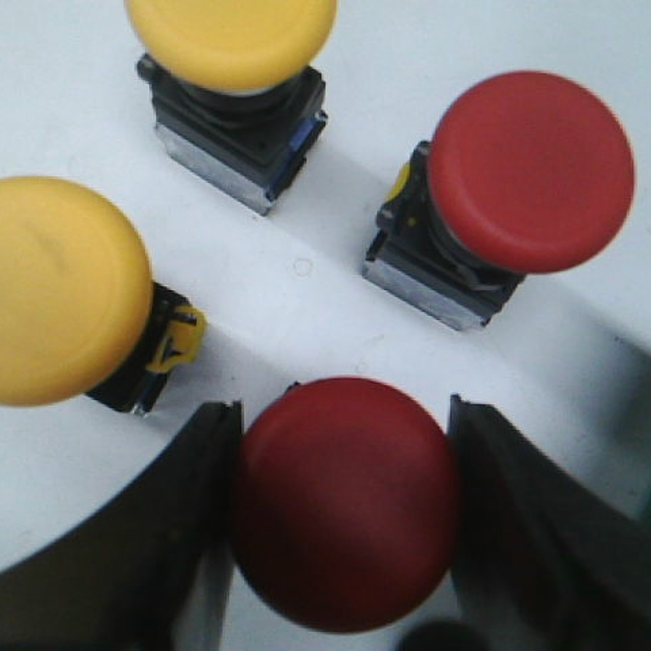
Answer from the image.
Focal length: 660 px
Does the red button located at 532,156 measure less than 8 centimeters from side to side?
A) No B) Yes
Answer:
B) Yes
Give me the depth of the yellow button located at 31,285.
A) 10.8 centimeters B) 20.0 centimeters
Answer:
A) 10.8 centimeters
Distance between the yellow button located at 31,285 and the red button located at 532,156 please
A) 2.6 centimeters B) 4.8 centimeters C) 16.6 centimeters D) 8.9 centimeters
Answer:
D) 8.9 centimeters
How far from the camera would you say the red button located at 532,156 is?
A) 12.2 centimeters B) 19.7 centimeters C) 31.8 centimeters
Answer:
A) 12.2 centimeters
